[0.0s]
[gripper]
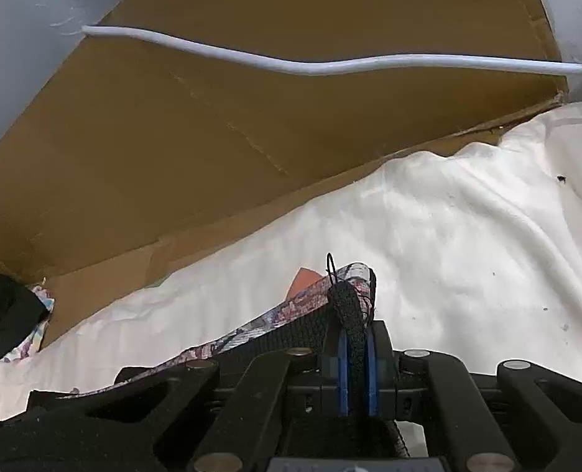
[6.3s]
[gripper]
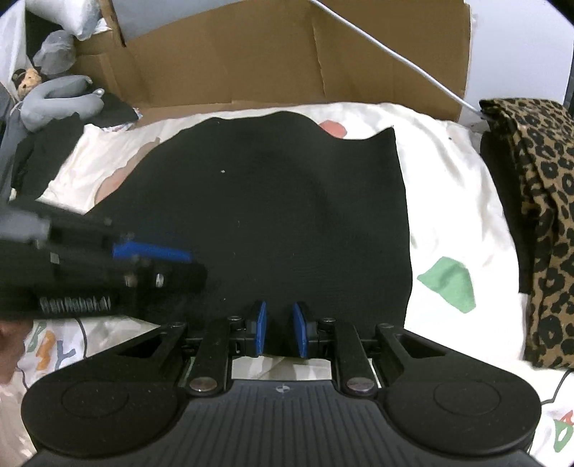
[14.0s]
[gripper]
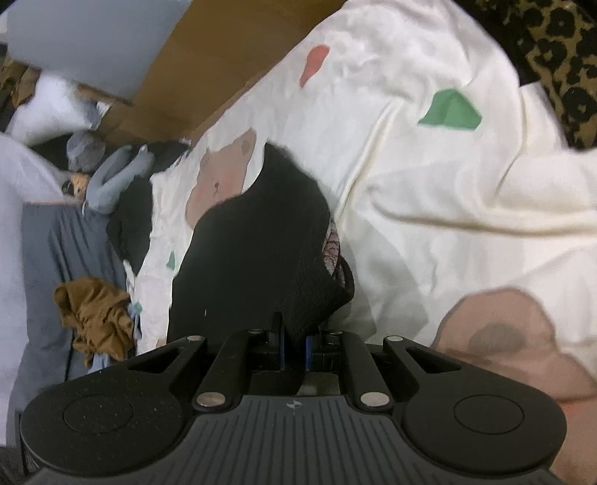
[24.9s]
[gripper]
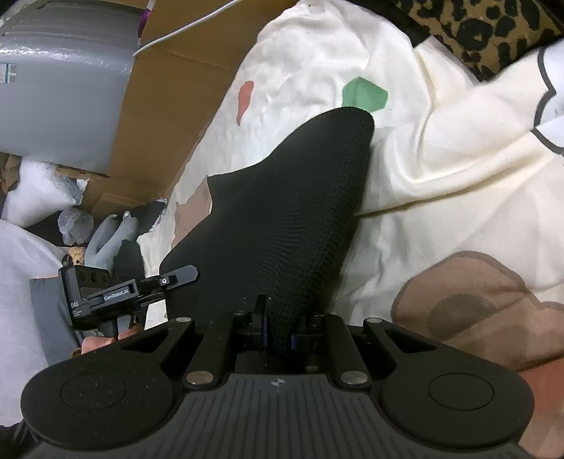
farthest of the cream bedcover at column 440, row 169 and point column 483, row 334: the cream bedcover at column 440, row 169
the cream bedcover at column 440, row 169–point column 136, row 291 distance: 283 mm
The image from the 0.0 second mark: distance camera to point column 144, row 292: 442 mm
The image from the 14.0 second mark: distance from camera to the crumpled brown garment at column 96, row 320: 551 mm
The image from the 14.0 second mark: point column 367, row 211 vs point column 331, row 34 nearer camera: point column 367, row 211
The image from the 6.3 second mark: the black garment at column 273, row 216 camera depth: 216 mm
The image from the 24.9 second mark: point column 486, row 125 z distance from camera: 94 mm
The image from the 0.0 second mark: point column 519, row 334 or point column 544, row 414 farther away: point column 519, row 334
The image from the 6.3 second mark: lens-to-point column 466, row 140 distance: 275 mm
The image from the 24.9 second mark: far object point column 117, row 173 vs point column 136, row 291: point column 117, row 173
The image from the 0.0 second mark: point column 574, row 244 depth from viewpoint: 191 mm
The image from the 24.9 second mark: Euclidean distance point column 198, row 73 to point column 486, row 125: 505 mm
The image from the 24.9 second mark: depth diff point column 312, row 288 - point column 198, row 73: -311 mm
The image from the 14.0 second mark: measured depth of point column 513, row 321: 110 mm
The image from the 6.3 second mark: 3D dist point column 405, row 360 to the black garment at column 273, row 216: 167 mm
